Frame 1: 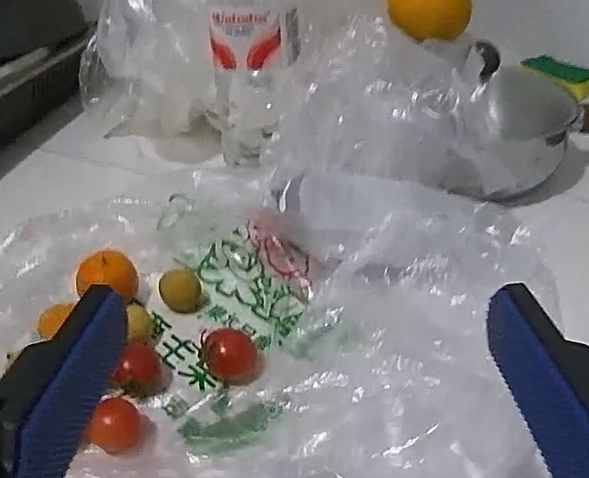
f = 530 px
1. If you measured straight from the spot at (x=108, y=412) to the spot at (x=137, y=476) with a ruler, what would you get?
The distance separating the spot at (x=108, y=412) and the spot at (x=137, y=476) is roughly 1.3 in.
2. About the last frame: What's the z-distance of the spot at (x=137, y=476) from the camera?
The spot at (x=137, y=476) has a depth from the camera of 8.6 in.
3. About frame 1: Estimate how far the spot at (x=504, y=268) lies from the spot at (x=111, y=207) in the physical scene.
As the crow flies, the spot at (x=111, y=207) to the spot at (x=504, y=268) is 9.8 in.
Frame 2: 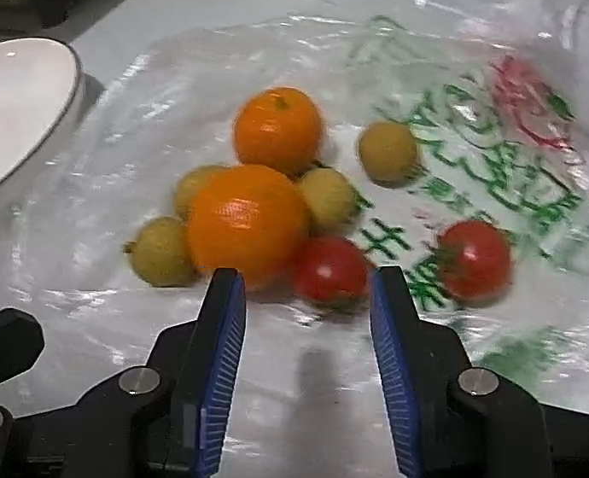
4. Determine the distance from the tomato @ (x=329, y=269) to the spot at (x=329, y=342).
distance from the tomato @ (x=329, y=269) to the spot at (x=329, y=342) is roughly 1.1 in
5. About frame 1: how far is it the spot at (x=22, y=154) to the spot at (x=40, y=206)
Measured in 3D, the distance from the spot at (x=22, y=154) to the spot at (x=40, y=206) is 5.1 in.
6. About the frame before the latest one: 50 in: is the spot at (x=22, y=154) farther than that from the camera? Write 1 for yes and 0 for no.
0
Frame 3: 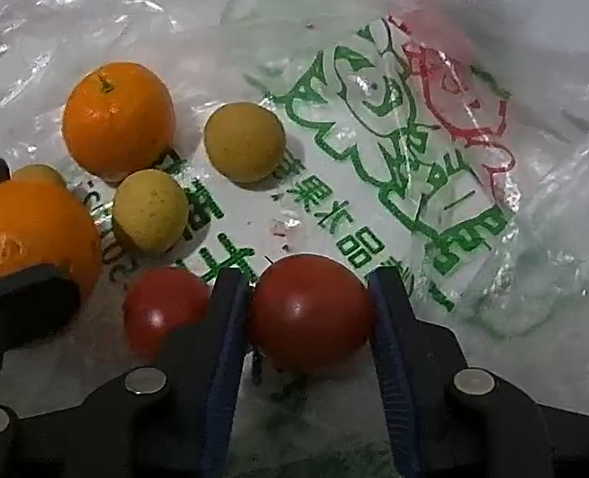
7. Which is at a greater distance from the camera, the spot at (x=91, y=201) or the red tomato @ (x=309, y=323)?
Of the two, the spot at (x=91, y=201) and the red tomato @ (x=309, y=323), the farther is the spot at (x=91, y=201).
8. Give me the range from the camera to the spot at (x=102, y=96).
The z-distance from the camera to the spot at (x=102, y=96) is 6.2 in.
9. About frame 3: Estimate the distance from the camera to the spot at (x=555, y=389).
The camera sees the spot at (x=555, y=389) at a depth of 4.3 in.
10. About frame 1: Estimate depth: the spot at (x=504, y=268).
The camera sees the spot at (x=504, y=268) at a depth of 10.0 in.
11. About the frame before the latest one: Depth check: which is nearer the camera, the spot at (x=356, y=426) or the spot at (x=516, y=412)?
Between the spot at (x=356, y=426) and the spot at (x=516, y=412), the one that comes first in depth is the spot at (x=516, y=412).
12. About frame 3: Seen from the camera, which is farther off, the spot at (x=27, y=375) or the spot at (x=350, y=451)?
Of the spot at (x=27, y=375) and the spot at (x=350, y=451), the one sitting further away is the spot at (x=27, y=375).
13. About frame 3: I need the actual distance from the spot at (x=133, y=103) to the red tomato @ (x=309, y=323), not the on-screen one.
distance from the spot at (x=133, y=103) to the red tomato @ (x=309, y=323) is roughly 3.7 in
